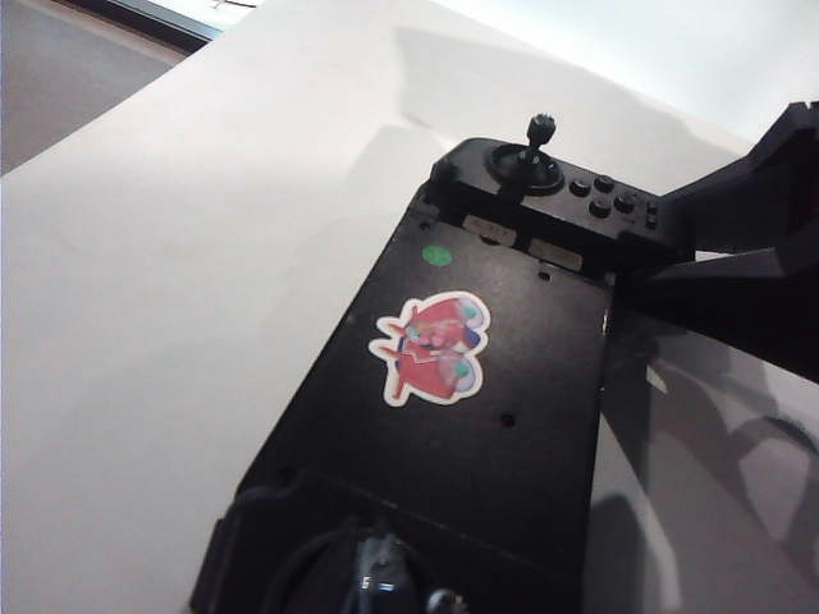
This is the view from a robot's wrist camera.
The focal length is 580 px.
Question: Give the lateral move that would center the gripper on the red-and-white cartoon sticker.
Answer: Probably 0.013 meters to the right.

Question: How far away along the pointing direction is the red-and-white cartoon sticker from the gripper fingertips?
Answer: Approx. 0.081 meters.

